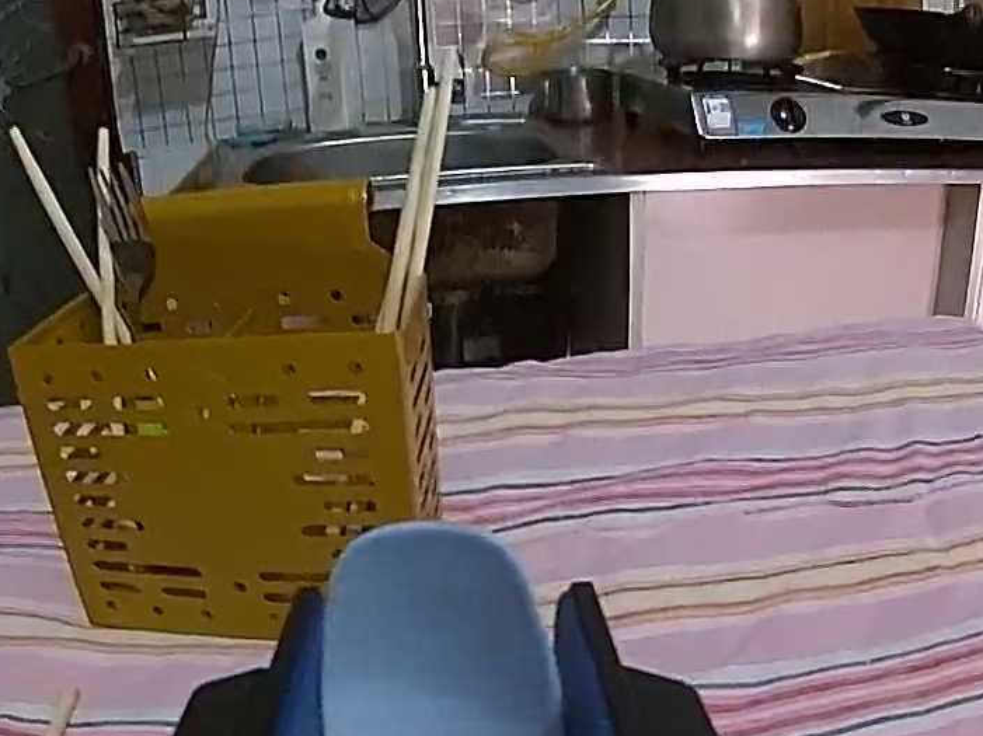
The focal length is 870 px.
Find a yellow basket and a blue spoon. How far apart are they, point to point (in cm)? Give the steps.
Yellow basket: at (213, 457), depth ≈ 30.2 cm
Blue spoon: at (439, 686), depth ≈ 9.8 cm
Offset in the image plane ≈ 8.1 cm
Depth offset = 30.2 - 9.8 = 20.4 cm
Total distance = √(offset in the image plane² + depth offset²) = √(8.1² + 20.4²) = 21.9 cm
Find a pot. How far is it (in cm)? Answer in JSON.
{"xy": [720, 9], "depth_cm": 114.8}
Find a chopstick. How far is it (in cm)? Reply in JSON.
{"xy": [58, 217], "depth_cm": 34.5}
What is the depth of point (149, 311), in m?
0.36
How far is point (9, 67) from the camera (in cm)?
146.9
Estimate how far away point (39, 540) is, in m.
0.40
